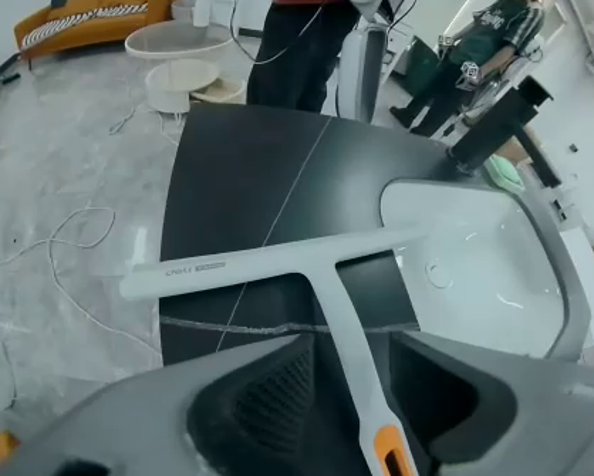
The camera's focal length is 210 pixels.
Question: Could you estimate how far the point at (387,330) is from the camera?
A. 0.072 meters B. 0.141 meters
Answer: B. 0.141 meters

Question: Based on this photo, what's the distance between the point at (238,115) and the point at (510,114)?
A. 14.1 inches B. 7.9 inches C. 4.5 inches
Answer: A. 14.1 inches

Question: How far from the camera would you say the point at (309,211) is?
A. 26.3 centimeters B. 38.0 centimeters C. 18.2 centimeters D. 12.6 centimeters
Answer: C. 18.2 centimeters

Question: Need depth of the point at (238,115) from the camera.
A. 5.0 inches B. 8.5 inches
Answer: B. 8.5 inches

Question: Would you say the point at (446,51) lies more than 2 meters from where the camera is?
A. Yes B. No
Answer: B. No

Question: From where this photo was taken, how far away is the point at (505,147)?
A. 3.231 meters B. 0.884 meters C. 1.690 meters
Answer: C. 1.690 meters

